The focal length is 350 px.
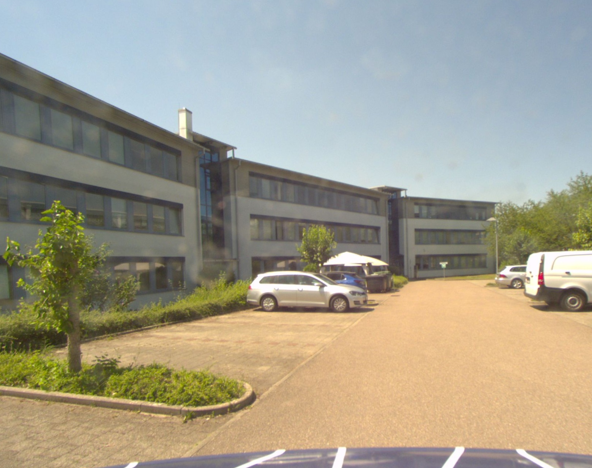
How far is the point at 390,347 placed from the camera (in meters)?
6.83

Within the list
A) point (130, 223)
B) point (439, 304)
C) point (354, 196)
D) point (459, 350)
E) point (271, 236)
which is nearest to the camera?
point (459, 350)

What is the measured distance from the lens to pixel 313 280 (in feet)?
40.7

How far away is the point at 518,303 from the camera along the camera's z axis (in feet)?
41.7

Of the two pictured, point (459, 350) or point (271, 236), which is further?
point (271, 236)

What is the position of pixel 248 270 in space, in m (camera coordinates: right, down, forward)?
(-3.35, 2.81, 26.58)

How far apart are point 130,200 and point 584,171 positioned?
3306cm

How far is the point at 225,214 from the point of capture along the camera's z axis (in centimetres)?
2669

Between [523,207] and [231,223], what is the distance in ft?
104

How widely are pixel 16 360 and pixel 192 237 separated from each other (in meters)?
16.5

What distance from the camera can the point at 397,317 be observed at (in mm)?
10979

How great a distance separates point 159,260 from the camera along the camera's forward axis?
20.4 metres

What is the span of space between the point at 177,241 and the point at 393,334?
16.6m

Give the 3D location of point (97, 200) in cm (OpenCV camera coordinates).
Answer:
(-896, -141, 1783)

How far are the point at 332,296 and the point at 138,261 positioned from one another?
38.8ft

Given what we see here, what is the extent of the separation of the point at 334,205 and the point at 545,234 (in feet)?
62.0

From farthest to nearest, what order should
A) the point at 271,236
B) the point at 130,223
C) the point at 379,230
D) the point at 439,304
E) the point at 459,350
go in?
the point at 379,230 > the point at 271,236 > the point at 130,223 > the point at 439,304 > the point at 459,350

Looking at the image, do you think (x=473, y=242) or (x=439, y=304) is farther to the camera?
(x=473, y=242)

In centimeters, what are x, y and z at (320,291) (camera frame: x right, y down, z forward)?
(94, 205, 1211)

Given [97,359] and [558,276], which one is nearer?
[97,359]

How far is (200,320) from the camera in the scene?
11.4 meters

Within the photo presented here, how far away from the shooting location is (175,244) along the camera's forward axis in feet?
71.0

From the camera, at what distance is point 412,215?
41.3m
